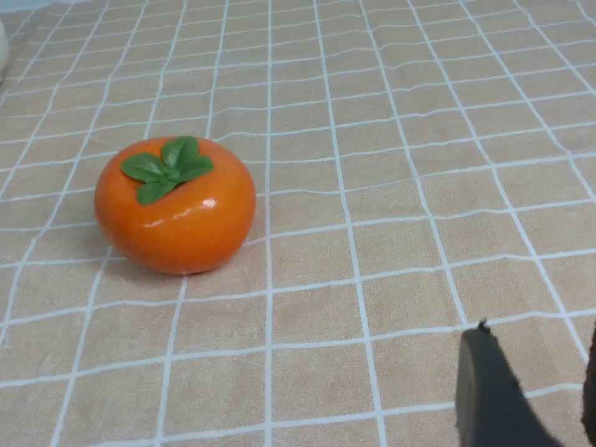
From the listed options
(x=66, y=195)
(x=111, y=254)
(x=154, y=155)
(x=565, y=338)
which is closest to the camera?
(x=565, y=338)

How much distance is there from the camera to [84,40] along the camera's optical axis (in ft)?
2.045

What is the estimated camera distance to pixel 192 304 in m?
0.318

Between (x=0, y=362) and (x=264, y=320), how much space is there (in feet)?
0.467

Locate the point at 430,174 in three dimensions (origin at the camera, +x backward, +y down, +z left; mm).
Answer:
(-373, -33, -88)

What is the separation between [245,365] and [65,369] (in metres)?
0.096

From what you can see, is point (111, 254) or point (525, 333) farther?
point (111, 254)

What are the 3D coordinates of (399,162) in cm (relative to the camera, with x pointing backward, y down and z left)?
(-38.8, -4.2, -7.0)

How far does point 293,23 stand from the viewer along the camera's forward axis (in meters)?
0.588

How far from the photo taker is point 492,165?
1.215 ft

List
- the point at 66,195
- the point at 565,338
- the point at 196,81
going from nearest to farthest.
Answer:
the point at 565,338
the point at 66,195
the point at 196,81

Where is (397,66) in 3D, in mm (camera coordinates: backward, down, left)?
(-489, -137, -86)

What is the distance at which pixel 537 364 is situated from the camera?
0.843ft

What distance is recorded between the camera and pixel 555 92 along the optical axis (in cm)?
42.5

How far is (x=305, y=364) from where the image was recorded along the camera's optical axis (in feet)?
0.908

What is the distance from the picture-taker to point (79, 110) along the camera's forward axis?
0.503 m

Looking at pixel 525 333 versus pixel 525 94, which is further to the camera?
pixel 525 94

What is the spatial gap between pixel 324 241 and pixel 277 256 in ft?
0.098

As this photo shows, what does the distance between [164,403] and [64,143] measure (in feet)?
0.898

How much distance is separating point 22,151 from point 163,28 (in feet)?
0.755

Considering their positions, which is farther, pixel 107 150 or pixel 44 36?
pixel 44 36

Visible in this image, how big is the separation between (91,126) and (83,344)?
233 mm

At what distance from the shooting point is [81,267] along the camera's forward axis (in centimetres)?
35.3
